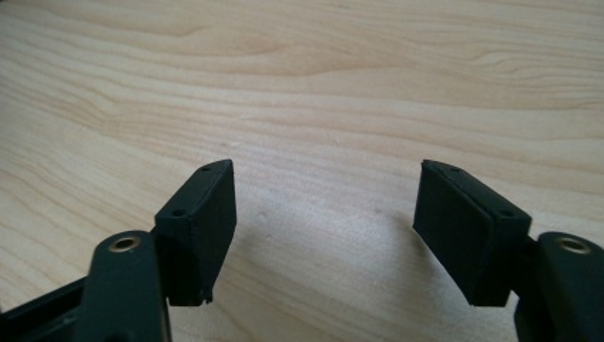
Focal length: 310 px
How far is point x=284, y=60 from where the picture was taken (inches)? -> Point x=284, y=60 sits about 6.2 inches away.
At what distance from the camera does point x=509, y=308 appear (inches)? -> I'd say 3.6 inches.
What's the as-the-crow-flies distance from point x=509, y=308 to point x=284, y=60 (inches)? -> Best guess: 5.4 inches.
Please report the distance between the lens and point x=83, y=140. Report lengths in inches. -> That's 5.4 inches.
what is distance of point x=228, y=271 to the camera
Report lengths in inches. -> Somewhere near 4.2 inches.
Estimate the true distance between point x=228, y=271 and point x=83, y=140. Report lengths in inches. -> roughly 3.7 inches
